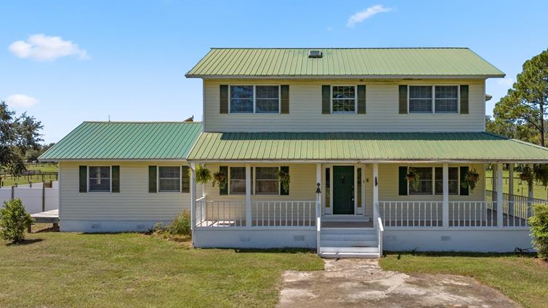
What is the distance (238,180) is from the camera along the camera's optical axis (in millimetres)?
15462

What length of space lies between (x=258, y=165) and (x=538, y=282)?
9.61 metres

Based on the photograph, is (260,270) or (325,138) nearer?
(260,270)

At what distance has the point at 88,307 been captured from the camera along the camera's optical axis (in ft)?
27.8

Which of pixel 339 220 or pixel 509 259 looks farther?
pixel 339 220

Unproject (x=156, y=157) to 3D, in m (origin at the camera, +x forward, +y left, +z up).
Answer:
(16.51, 4.69, -0.15)

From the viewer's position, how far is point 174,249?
44.9 ft

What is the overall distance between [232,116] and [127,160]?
15.1 feet

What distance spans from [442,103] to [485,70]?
203 centimetres

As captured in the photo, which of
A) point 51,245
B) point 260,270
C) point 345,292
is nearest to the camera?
point 345,292

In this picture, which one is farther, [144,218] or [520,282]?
[144,218]

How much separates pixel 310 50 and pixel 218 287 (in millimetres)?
12282

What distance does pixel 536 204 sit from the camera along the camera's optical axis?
11421mm

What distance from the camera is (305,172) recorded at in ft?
50.0

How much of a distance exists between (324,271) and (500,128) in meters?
36.5

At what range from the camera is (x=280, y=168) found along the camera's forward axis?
15.2 meters

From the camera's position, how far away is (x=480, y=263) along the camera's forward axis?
37.1 feet

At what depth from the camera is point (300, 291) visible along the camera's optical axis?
30.7ft

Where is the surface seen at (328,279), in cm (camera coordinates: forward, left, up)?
(1034, -145, -329)

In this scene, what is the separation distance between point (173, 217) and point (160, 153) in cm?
268

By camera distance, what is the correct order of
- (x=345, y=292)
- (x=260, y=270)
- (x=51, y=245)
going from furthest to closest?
1. (x=51, y=245)
2. (x=260, y=270)
3. (x=345, y=292)

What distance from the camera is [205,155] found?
45.1 ft

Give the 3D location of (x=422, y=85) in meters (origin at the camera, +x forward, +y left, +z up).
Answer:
(15.19, -5.83, 2.68)
